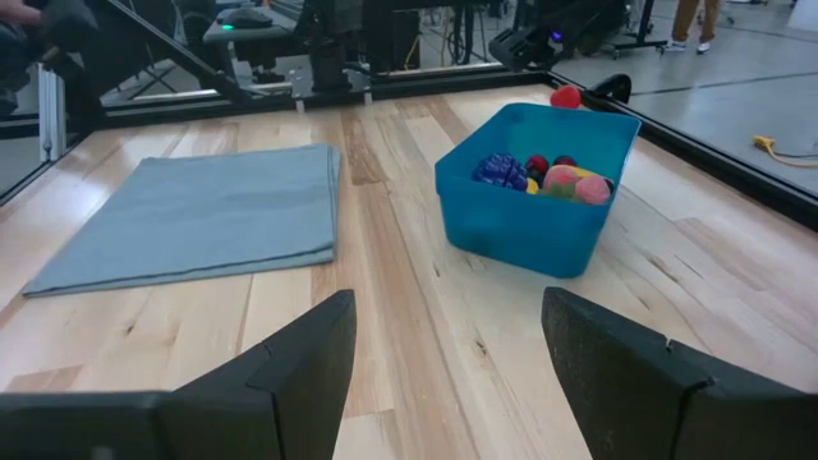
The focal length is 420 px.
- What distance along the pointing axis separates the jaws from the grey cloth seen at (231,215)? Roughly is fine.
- 11 in
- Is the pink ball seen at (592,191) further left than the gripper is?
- No
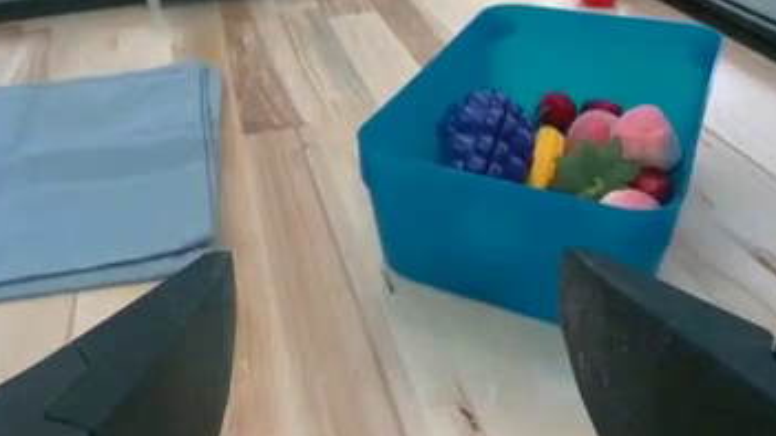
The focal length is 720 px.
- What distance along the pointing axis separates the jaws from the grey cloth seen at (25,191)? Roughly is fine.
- 11 in
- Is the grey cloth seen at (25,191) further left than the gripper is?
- Yes
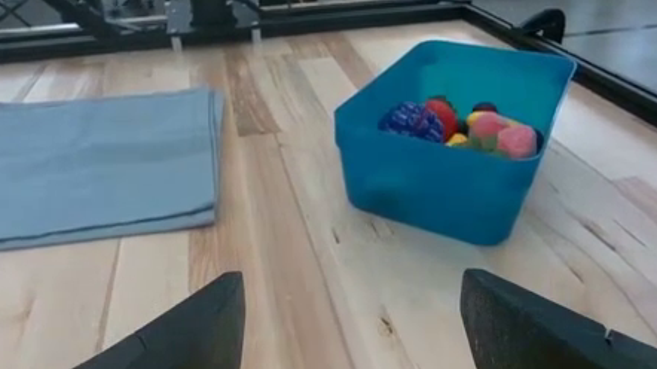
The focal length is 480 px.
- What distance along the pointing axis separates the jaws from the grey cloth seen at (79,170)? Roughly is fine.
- 11 in
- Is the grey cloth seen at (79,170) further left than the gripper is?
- Yes
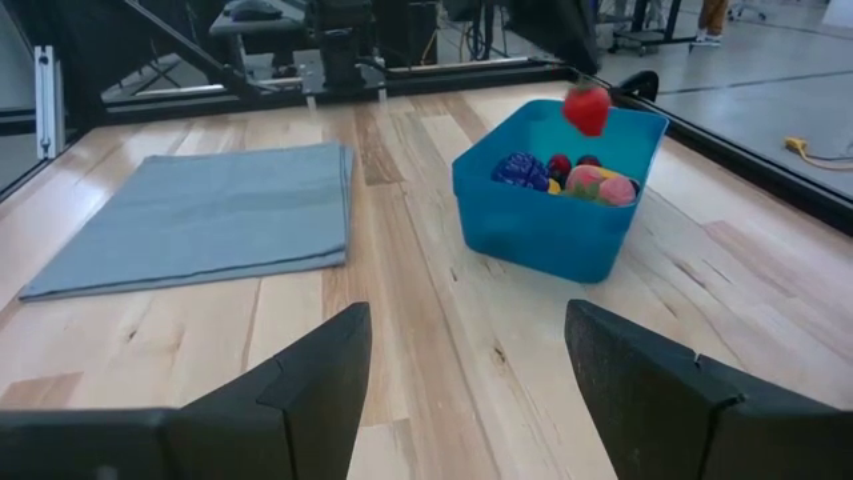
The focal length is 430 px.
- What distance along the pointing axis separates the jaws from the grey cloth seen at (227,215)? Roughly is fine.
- 11 in
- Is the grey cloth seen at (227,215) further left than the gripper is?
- Yes
